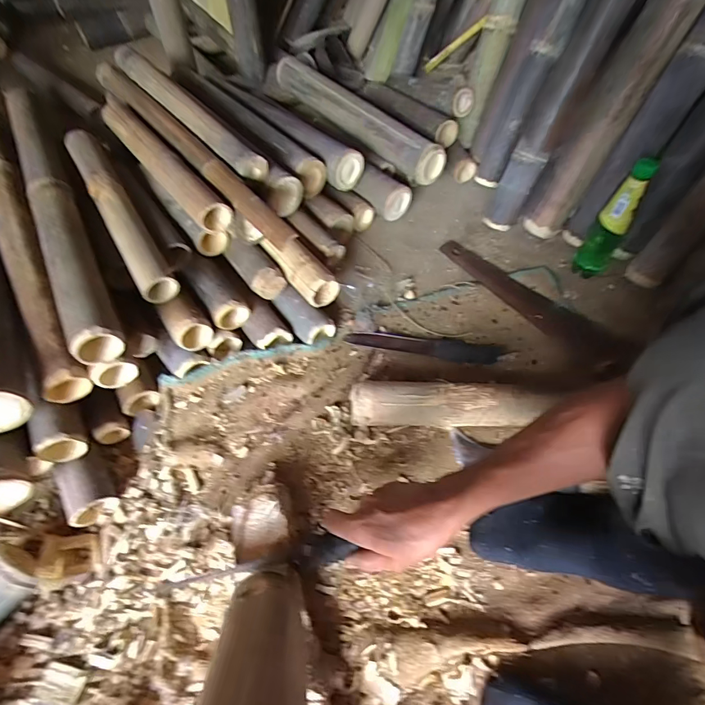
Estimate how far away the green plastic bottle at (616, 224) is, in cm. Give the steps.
Endpoints: (650, 157), (581, 276)
Real size: about 23.7 cm
Size in the image = sqrt((650 - 581)^2 + (276 - 157)^2) = 138 px
Focal length: about 400 px
Distance = focal length * real size / size in the image = 400 * 23.7 / 138 = 68.7 cm
